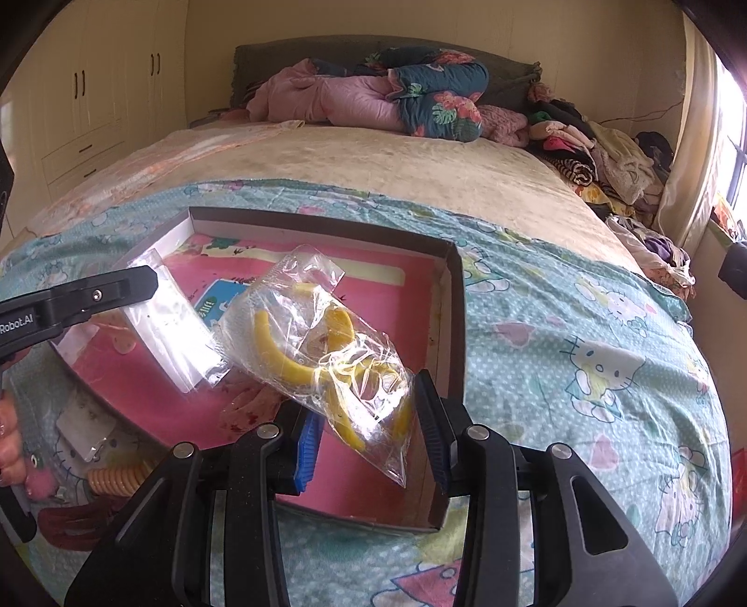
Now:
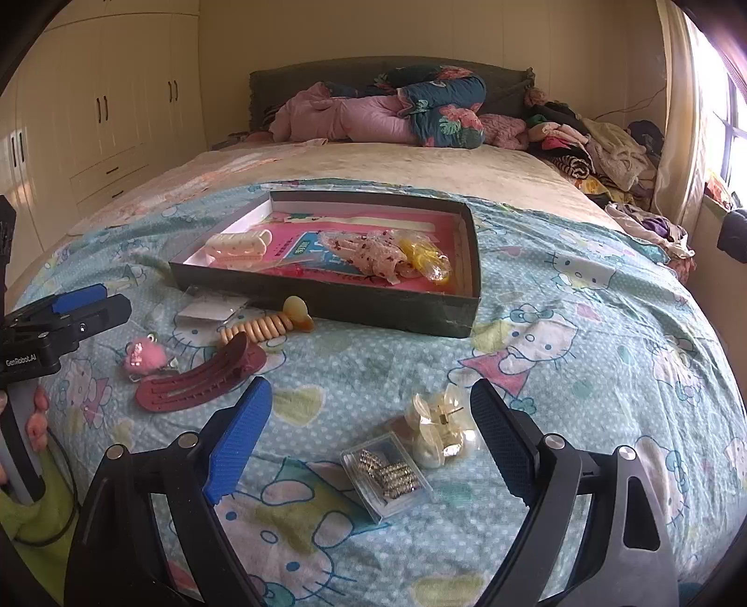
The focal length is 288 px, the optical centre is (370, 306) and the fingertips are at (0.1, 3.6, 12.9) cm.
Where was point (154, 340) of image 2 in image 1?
[37, 462]
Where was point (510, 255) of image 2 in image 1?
[512, 344]
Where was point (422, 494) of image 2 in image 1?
out of view
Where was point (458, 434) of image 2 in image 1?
out of view
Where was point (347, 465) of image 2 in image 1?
out of view
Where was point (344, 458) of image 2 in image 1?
out of view
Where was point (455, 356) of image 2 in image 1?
[389, 575]
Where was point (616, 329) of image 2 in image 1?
[632, 473]
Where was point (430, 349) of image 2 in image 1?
[348, 572]
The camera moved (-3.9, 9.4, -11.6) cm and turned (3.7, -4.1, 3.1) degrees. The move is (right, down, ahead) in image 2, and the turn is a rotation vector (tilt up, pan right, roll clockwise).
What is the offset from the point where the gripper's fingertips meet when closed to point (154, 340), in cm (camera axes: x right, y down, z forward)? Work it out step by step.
Match in image 1: (37, 462)
Lens distortion: too large to triangulate
Depth ≈ 18.2 cm
Right of the camera ≈ -17.4 cm
Down from the camera ≈ 2.7 cm
Offset = (right, down, depth) − fingertips = (-17.4, 2.7, 18.2) − (0.1, 3.6, 12.9) = (-17.5, -0.9, 5.3) cm
Between the fingers? no
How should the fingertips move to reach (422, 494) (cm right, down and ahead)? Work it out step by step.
Match in image 1: out of view, so can't triangulate
Depth ≈ 12.0 cm
Right of the camera ≈ 2.6 cm
Down from the camera ≈ 9.4 cm
Offset = (right, down, depth) − fingertips = (2.6, 9.4, 12.0) − (0.1, 3.6, 12.9) = (2.5, 5.8, -0.9) cm
Between the fingers? no
